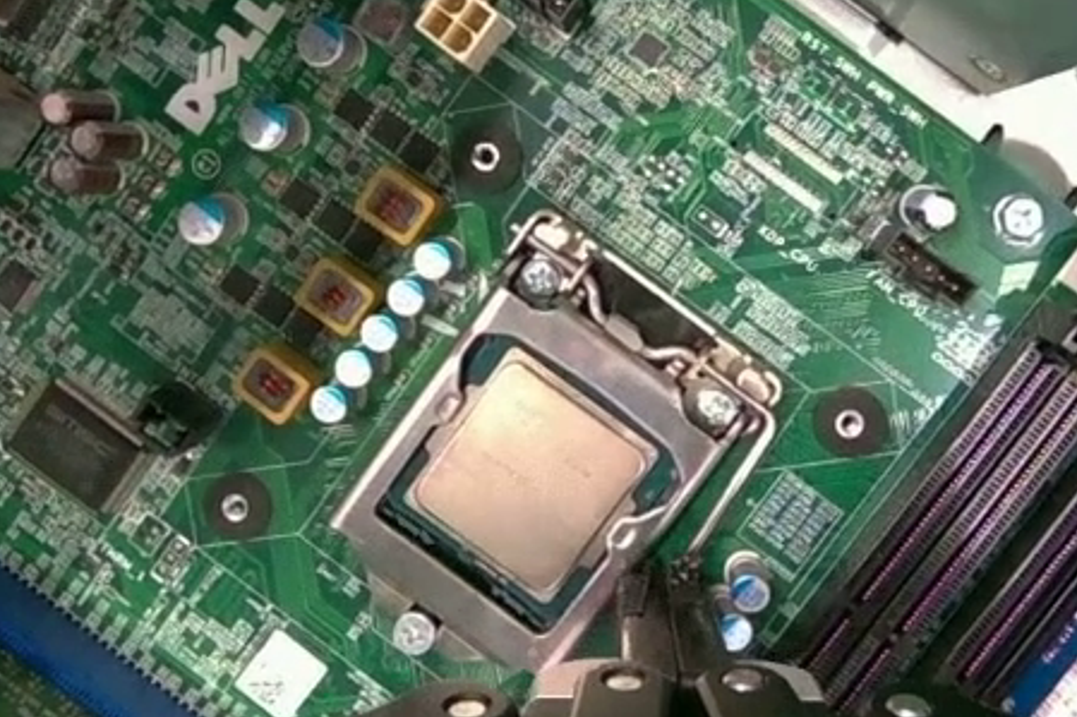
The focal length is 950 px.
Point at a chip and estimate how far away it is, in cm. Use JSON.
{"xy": [65, 432], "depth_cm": 16.3}
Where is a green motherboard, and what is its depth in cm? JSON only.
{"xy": [663, 106], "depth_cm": 15.9}
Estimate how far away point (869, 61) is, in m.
0.163
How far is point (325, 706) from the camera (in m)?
0.165
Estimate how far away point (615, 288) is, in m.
0.158
